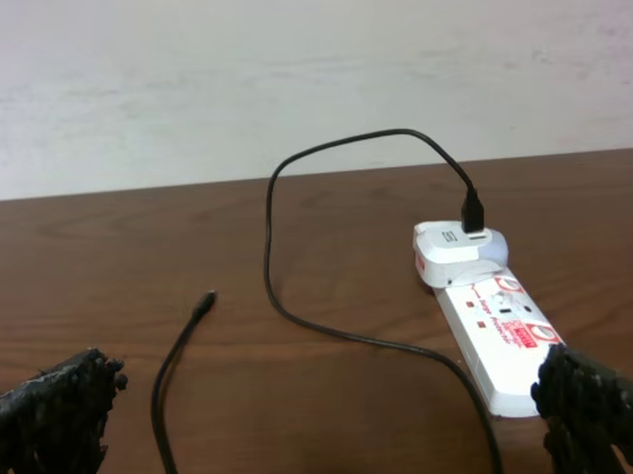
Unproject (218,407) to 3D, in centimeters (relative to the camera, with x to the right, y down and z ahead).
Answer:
(-6.8, 11.7, 29.4)

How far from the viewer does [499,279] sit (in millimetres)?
338

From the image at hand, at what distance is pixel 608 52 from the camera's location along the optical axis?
54.4 cm

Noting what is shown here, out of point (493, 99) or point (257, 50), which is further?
point (493, 99)

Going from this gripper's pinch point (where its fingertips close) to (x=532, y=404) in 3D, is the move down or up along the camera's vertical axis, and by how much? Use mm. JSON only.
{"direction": "down", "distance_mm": 67}

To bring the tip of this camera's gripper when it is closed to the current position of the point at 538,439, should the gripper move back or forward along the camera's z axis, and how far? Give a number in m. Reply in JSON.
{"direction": "forward", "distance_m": 0.157}

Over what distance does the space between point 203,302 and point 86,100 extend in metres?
0.352

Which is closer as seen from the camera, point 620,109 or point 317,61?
point 317,61

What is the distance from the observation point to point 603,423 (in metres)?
0.071

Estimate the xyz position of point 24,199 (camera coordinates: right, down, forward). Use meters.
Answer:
(-0.431, -0.056, 0.626)

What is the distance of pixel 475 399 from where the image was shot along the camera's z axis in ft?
0.914

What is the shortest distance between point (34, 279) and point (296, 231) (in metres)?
0.280

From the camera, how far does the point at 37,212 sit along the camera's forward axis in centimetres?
58.8

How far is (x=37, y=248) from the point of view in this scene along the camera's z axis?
502 millimetres

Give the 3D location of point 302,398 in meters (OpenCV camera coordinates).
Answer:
(-0.010, 0.111, 0.293)

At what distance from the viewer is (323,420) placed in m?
0.277

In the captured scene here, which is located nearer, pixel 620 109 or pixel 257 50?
pixel 257 50

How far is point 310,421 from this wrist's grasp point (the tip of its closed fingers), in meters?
0.201

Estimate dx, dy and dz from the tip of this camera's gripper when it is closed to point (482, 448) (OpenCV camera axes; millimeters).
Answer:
(98, 90, 156)

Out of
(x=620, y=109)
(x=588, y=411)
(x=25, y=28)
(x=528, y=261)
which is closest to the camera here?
(x=588, y=411)

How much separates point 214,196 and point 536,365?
0.440 m

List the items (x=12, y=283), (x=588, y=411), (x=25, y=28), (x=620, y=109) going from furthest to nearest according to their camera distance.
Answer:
1. (x=620, y=109)
2. (x=25, y=28)
3. (x=12, y=283)
4. (x=588, y=411)

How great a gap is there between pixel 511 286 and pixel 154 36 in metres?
0.484

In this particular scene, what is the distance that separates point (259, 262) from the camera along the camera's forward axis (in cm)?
43.9

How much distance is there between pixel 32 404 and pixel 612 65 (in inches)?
27.38

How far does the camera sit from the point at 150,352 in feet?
1.128

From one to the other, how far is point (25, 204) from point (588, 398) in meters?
0.718
